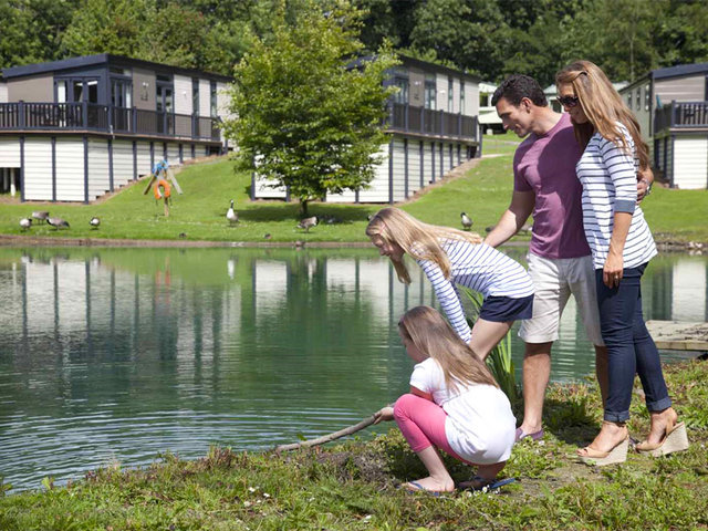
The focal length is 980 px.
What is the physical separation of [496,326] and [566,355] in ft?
17.2

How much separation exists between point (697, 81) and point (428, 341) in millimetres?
42513

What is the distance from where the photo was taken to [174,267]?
21891mm

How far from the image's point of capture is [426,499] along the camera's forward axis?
4.76 metres

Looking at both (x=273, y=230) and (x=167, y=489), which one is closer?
(x=167, y=489)

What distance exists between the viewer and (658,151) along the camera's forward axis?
4494 centimetres

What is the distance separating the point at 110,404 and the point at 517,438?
3779 mm

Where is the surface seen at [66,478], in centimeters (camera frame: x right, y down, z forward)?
(-172, 128, 590)

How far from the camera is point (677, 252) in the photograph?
2723 cm

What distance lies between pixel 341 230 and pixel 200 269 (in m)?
11.1

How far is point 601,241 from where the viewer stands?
17.8 ft

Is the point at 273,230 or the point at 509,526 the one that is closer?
the point at 509,526

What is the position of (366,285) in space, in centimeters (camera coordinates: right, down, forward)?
(24, 38, 1820)

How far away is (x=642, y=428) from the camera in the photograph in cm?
625

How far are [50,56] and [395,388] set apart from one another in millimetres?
66078

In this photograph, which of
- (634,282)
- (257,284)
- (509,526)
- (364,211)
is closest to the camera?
(509,526)

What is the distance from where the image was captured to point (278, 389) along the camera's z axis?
8.75 m

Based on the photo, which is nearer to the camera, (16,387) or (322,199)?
(16,387)

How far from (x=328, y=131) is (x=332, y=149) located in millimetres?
966

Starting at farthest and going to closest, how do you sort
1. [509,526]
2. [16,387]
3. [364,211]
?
[364,211] > [16,387] > [509,526]

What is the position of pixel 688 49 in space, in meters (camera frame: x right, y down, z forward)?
(22.21, -14.36, 65.38)

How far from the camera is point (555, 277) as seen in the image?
5.82 m

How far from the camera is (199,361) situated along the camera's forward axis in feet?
33.8
